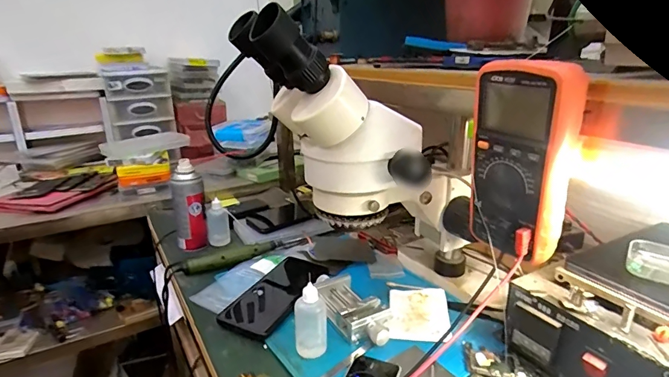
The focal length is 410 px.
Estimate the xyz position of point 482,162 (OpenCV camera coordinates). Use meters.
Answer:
(0.145, -0.026, 0.400)

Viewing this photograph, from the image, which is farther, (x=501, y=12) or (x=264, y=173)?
(x=264, y=173)

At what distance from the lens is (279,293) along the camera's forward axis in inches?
23.20

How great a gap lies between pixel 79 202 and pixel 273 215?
0.406m

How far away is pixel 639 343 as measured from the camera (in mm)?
345

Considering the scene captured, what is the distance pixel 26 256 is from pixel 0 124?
343 mm

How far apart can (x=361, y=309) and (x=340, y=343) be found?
0.045m

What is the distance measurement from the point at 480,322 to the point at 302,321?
0.727ft

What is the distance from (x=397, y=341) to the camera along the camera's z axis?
1.546 feet

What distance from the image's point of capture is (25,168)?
103.1 centimetres

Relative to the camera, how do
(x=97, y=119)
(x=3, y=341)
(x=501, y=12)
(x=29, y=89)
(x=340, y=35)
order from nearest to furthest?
(x=501, y=12) < (x=340, y=35) < (x=3, y=341) < (x=29, y=89) < (x=97, y=119)

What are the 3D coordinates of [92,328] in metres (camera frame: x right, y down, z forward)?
(-0.521, 0.302, 0.881)

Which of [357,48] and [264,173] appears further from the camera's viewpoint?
[264,173]

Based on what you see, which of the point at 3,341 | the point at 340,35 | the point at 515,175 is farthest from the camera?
the point at 3,341

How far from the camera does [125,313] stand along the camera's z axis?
90.9cm

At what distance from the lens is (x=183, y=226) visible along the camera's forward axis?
702 mm

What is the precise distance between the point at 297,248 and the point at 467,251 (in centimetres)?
26.7

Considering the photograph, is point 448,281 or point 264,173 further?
point 264,173

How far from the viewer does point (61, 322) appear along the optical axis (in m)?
0.884

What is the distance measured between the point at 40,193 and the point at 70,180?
9.7cm

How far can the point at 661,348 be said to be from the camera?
1.119ft

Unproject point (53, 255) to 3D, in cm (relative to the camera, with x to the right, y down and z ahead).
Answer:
(-77.9, 18.5, 113.6)

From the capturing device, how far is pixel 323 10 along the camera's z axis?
0.744 m
